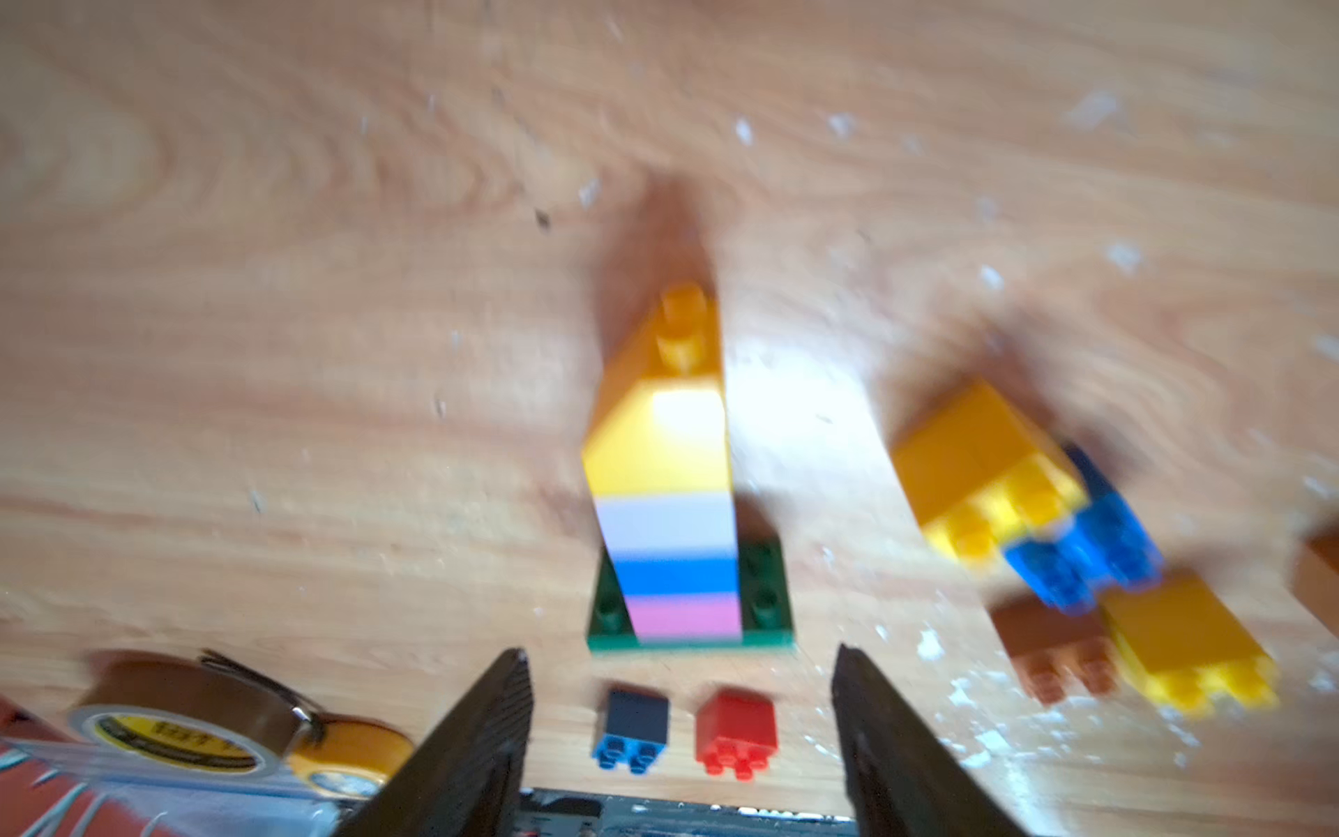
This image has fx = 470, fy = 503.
(1) Is the blue brick located at (634, 739)'s width bigger than 0.014 meters?
Solution: Yes.
(2) Tell me the distance from the viewpoint to the tape roll located at (174, 713).
Solution: About 0.222 meters.
(3) Tell which is farther away: the yellow brick located at (987, 478) or the blue brick located at (634, 739).
Solution: The blue brick.
